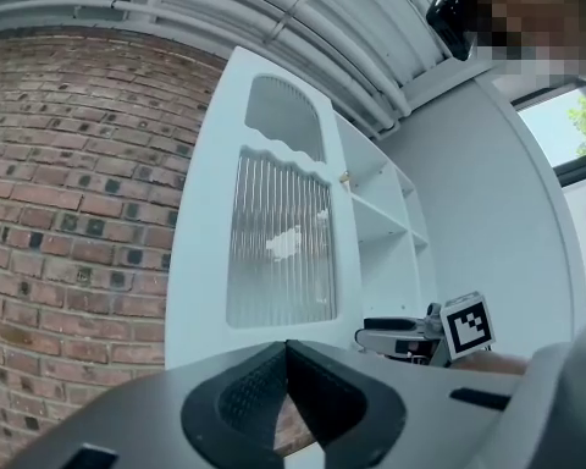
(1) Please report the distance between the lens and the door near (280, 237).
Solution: Approximately 25.5 cm.
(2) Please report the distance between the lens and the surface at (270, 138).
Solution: Approximately 30.0 cm.
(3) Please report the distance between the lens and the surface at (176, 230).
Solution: Approximately 16.7 cm.
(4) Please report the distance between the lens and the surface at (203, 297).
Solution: Approximately 16.3 cm.
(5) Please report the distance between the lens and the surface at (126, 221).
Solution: Approximately 36.0 cm.
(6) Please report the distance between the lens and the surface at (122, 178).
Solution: Approximately 37.4 cm.
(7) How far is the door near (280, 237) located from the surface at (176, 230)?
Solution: Approximately 13.4 cm.
